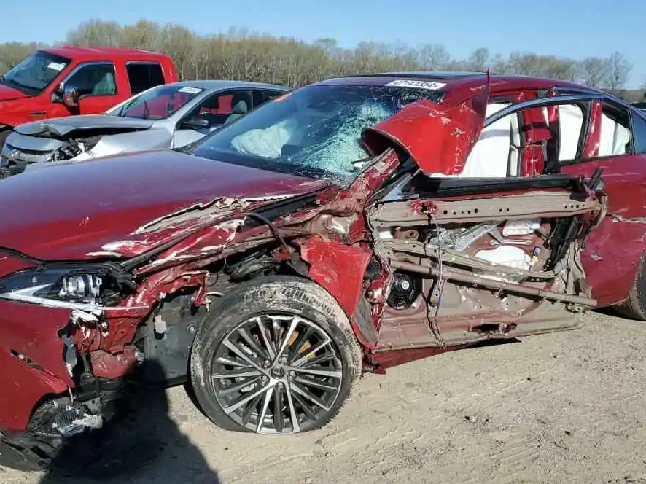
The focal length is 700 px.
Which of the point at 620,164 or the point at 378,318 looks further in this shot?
the point at 620,164

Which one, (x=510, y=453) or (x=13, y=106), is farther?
(x=13, y=106)

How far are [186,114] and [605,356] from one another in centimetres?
581

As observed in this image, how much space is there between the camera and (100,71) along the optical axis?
11585 mm

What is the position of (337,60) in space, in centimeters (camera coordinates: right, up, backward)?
(92, 1117, -4358)

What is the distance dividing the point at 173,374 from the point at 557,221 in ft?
8.14

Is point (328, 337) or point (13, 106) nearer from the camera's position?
point (328, 337)

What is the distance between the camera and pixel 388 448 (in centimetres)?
340

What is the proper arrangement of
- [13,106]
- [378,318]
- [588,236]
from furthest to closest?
1. [13,106]
2. [588,236]
3. [378,318]

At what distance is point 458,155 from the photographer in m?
3.70

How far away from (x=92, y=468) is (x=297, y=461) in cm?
94

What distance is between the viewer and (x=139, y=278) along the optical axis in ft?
9.95

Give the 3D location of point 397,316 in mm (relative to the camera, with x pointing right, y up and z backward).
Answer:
(417, -418, -3876)

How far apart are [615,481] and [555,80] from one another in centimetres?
286

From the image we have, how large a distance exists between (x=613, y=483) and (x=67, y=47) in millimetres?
11728

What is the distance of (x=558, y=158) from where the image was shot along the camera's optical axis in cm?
458

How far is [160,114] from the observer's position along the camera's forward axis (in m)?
8.90

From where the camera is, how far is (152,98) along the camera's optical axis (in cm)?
932

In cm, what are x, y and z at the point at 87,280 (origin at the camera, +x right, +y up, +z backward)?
(-100, -17, -295)

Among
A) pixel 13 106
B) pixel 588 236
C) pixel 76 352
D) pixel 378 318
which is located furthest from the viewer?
pixel 13 106

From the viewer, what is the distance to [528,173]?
14.5 feet

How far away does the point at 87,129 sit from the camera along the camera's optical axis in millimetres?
7988

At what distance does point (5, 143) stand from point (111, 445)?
253 inches
